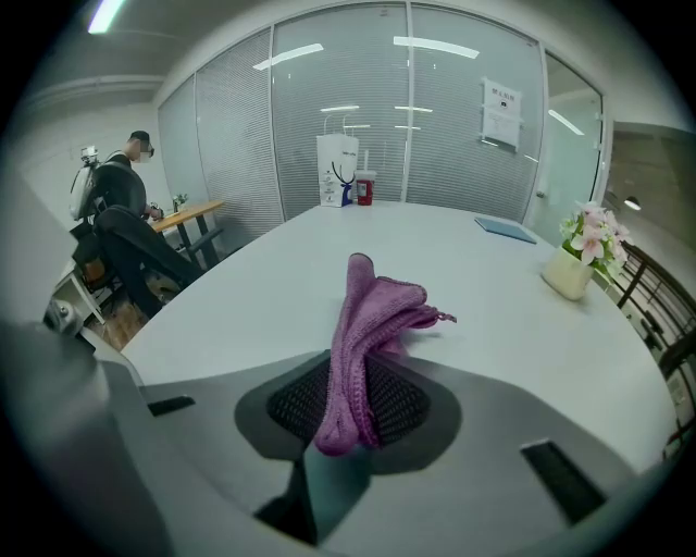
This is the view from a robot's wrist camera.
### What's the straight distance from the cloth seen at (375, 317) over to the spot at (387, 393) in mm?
approximately 46 mm

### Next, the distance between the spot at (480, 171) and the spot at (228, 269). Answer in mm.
approximately 1642 mm

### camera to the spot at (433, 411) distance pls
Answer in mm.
approximately 43 mm

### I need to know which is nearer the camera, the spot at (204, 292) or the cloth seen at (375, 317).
the cloth seen at (375, 317)

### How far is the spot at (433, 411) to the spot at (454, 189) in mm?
approximately 1517 mm

